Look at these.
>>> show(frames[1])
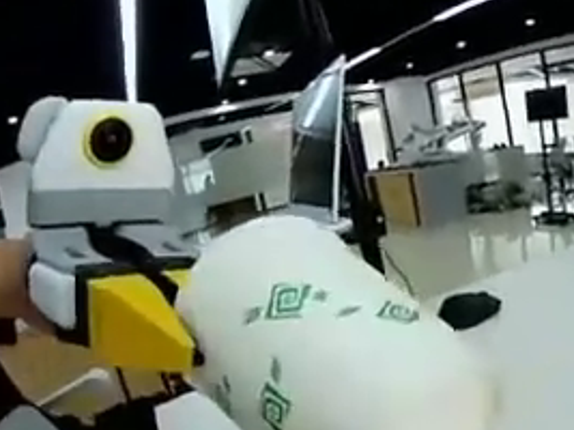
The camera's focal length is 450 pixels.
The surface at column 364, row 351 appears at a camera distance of 0.09 m.
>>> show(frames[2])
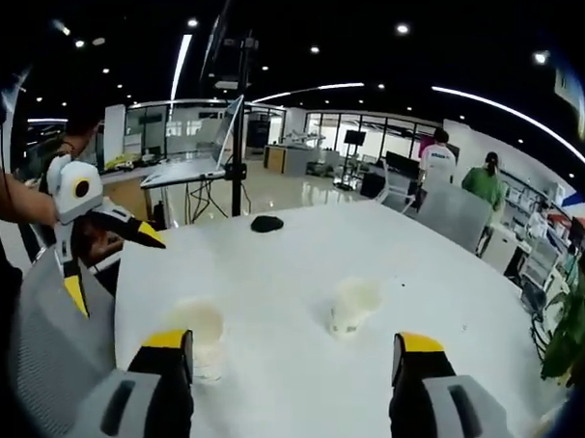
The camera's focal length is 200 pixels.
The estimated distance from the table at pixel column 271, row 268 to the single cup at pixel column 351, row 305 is 0.23 m.
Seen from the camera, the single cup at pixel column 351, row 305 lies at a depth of 0.25 m.
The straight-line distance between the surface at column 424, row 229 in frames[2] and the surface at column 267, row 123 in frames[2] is 5.81 m.
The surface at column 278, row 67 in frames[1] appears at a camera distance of 6.15 m.
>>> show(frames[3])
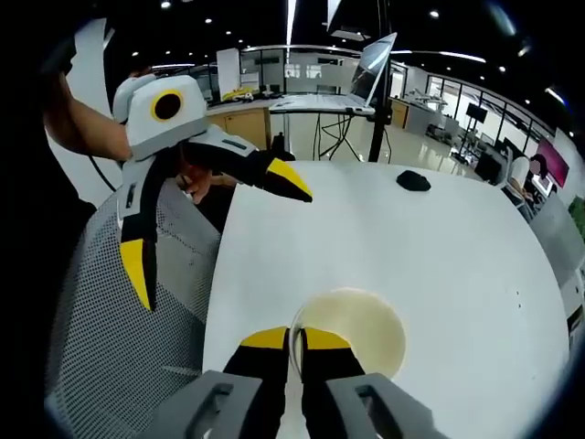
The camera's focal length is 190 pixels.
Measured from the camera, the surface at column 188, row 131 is 0.14 m away.
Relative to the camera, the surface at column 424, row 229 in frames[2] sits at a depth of 0.83 m.
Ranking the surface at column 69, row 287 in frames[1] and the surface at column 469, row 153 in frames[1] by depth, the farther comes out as the surface at column 469, row 153 in frames[1].
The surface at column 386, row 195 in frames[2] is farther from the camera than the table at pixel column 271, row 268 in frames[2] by 1.59 m.
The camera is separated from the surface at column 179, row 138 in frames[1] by 6.10 m.
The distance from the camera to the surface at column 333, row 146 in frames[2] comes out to 5.52 m.
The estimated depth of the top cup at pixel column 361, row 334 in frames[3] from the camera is 0.12 m.
